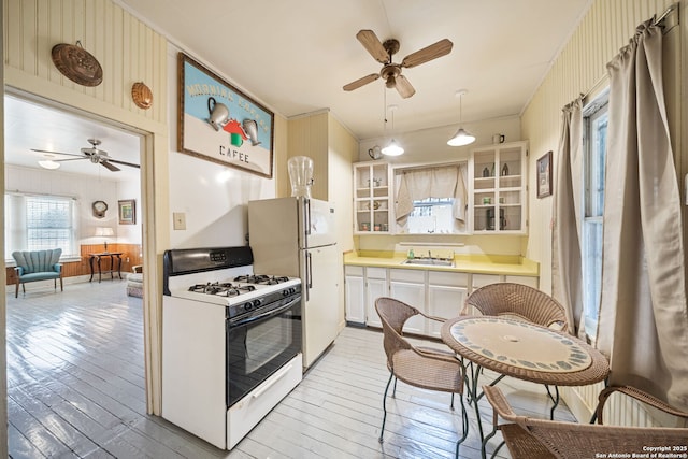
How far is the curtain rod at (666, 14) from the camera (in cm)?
103.1
